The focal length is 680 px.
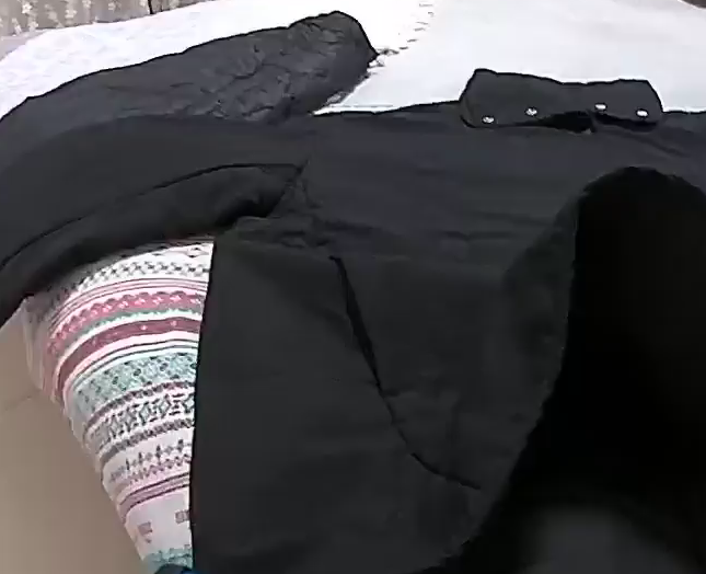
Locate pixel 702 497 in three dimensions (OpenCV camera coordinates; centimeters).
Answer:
(15.0, 9.0, 25.5)

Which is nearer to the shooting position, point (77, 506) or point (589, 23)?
point (77, 506)

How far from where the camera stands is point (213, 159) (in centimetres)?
53.1

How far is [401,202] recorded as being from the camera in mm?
495

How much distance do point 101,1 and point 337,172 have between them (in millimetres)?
1882

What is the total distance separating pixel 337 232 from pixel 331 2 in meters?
1.02

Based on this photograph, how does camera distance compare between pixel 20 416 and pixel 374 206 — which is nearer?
pixel 374 206

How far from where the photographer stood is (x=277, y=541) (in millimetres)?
258

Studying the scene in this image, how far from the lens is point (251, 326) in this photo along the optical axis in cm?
38.3

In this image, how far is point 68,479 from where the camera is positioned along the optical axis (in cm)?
87.8

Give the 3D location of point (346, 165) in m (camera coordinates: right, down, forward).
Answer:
(-0.007, -0.096, 0.533)

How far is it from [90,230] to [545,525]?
1.276 feet

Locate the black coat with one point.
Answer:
[626, 397]

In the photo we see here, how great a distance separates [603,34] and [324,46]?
1.863 feet

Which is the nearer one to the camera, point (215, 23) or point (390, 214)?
point (390, 214)

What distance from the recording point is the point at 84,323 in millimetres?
430

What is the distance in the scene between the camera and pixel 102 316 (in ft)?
1.42

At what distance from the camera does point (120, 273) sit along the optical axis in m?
0.47
